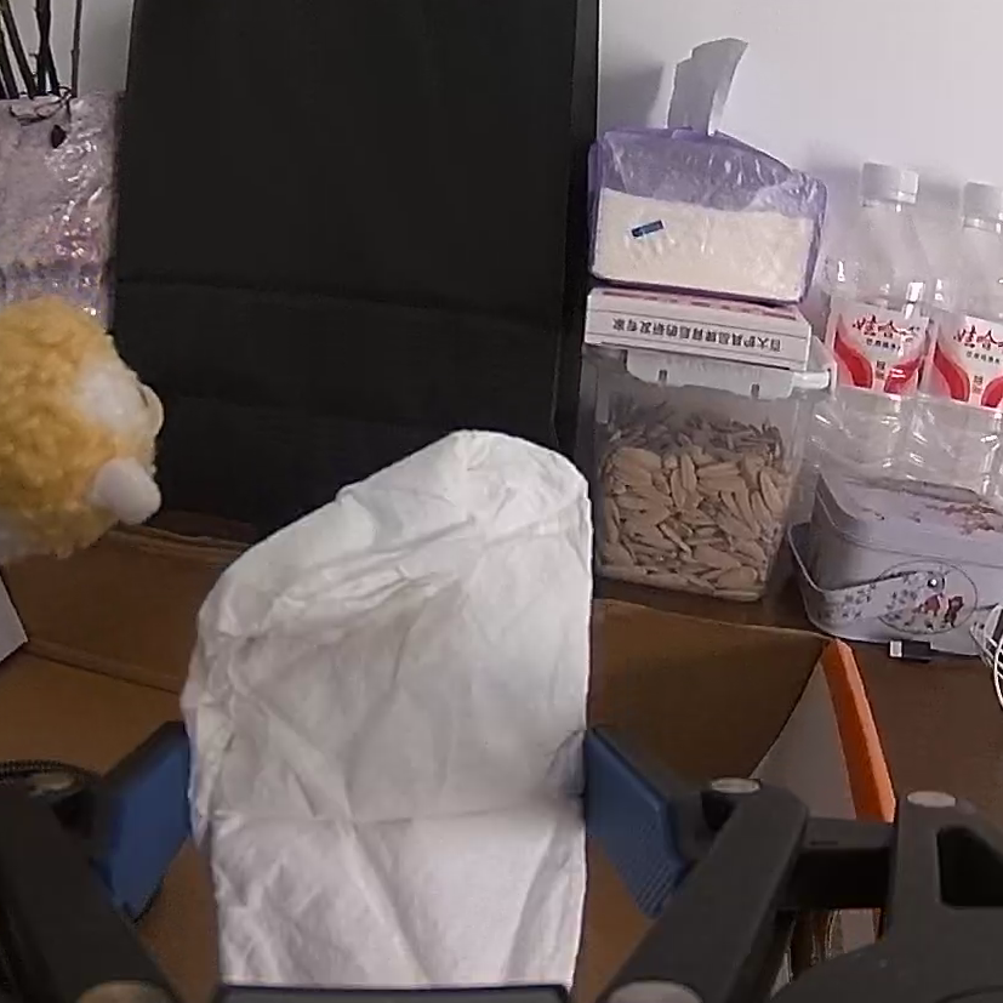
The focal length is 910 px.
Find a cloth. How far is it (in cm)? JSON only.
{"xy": [388, 668], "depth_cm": 13.7}
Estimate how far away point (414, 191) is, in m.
0.412
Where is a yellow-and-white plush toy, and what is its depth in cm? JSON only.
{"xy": [11, 427], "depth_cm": 16.5}
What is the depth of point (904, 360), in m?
0.418
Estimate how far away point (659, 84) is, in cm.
45.1
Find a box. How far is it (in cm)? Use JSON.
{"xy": [893, 559], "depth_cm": 37.7}
